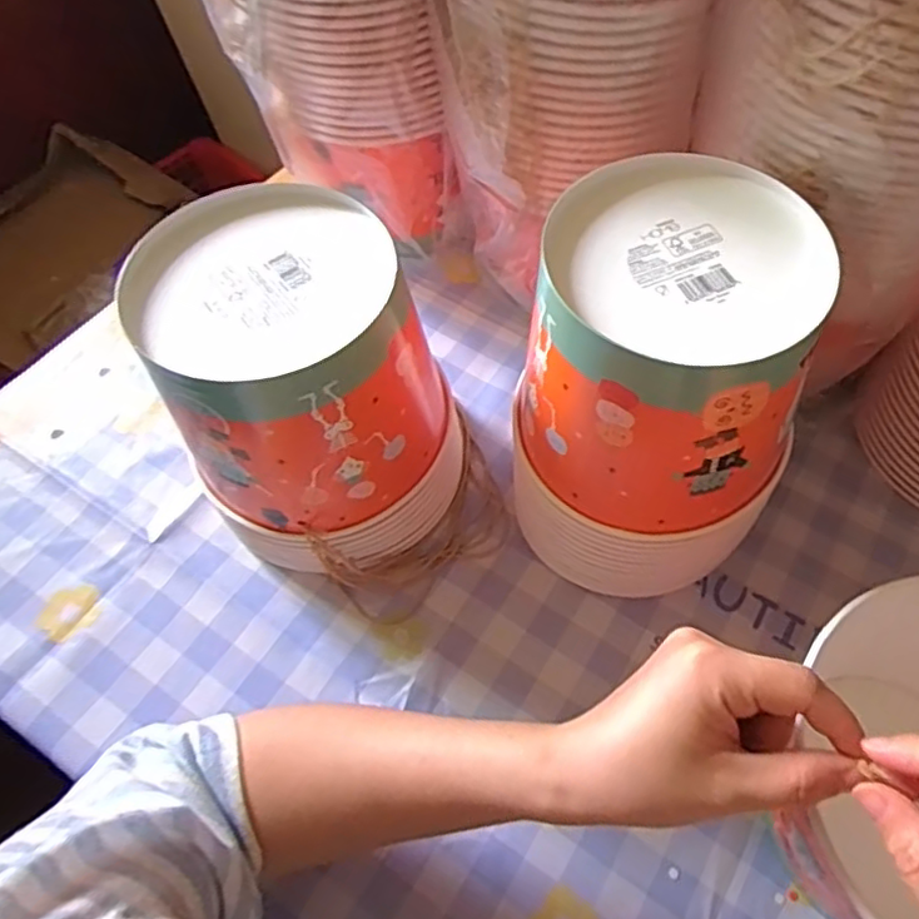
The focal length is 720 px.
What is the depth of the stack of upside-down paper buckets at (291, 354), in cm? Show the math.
Endpoints: (211, 195), (396, 558)
True span ≈ 24.3 cm
Span in the image = √((396 - 211)² + (558 - 195)²) = 407 px
Depth = focal length × true span / span in the image = 720 × 24.3 / 407 = 43.0 cm
